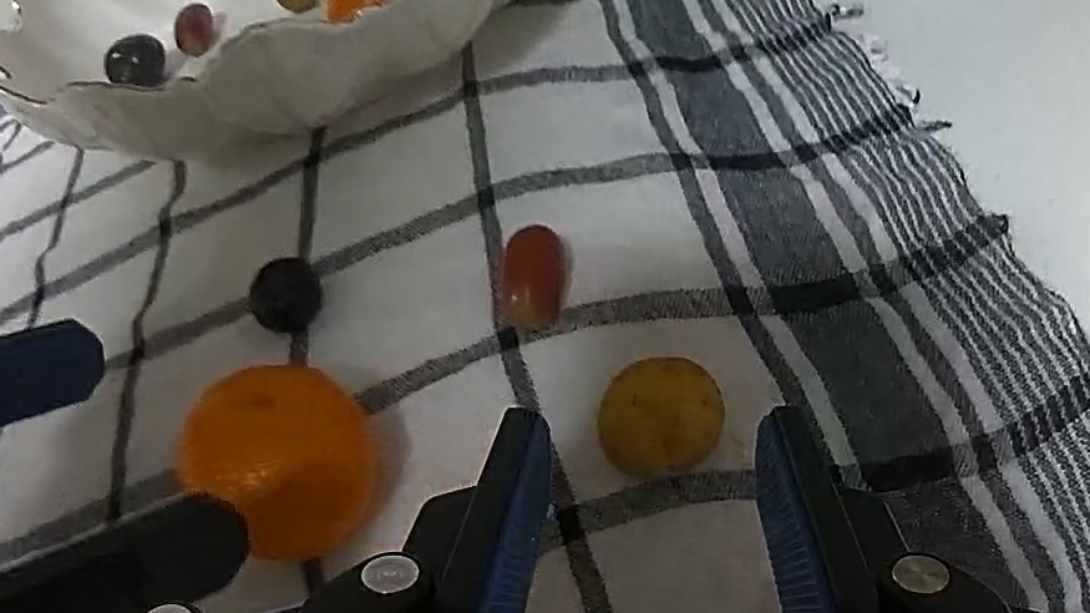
Input: Would the robot find the small yellow fruit at (x=662, y=415) too wide for its fingers, which open to 2 inches?
(A) Yes
(B) No
Output: (B)
Input: Centring the dark berry horizontally in the frame: does it need to travel right or left?
(A) right
(B) left
Output: (A)
Input: Considering only the vertical axis of the image, is the red grape down or up from the small yellow fruit at (x=662, y=415)?
(A) down
(B) up
Output: (B)
Input: Imagine sliding the small yellow fruit at (x=662, y=415) to where the white scalloped bowl at (x=444, y=14) is: how far left/right, up/down and forward/back does it go, by the camera's axes?
(A) 2.5 inches to the right; 4.0 inches up; 2.6 inches forward
(B) 2.5 inches to the left; 4.0 inches up; 2.6 inches forward
(C) 2.5 inches to the right; 4.0 inches down; 2.6 inches forward
(D) 2.5 inches to the left; 4.0 inches down; 2.6 inches forward
Output: (B)
Input: In the image, should the white scalloped bowl at (x=444, y=14) move up or down to reach the dark berry?
(A) down
(B) up
Output: (A)
